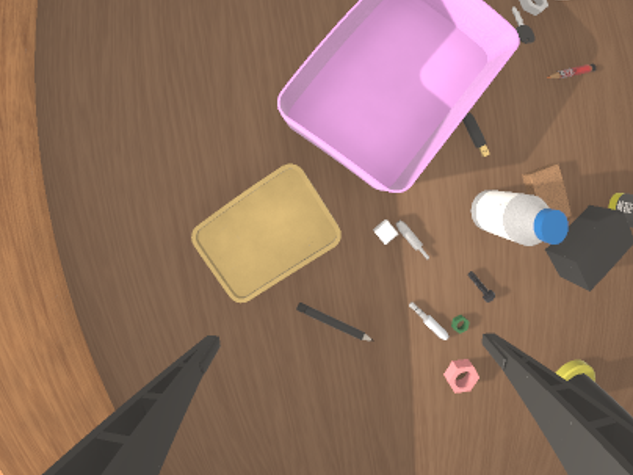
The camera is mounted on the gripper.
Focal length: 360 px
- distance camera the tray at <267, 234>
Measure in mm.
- 395 mm.
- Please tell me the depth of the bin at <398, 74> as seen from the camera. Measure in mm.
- 363 mm.
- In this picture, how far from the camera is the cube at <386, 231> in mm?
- 375 mm.
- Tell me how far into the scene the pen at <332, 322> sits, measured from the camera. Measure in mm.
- 402 mm.
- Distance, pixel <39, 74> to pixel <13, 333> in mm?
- 346 mm.
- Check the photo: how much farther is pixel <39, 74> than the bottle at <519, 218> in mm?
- 81 mm.
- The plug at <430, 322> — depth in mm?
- 399 mm.
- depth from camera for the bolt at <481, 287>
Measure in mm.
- 391 mm.
